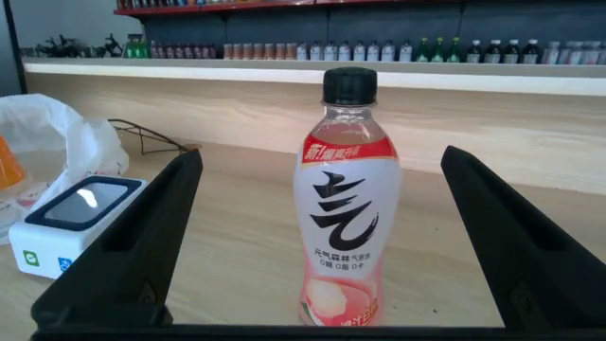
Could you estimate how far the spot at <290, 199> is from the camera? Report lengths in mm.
about 470 mm
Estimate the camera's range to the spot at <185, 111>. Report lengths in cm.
about 69.4 cm
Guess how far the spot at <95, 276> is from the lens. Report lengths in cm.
about 6.9 cm
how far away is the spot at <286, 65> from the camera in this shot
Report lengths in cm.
about 49.7 cm
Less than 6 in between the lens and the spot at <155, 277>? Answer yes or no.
yes
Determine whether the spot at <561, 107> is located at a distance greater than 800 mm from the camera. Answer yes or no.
no
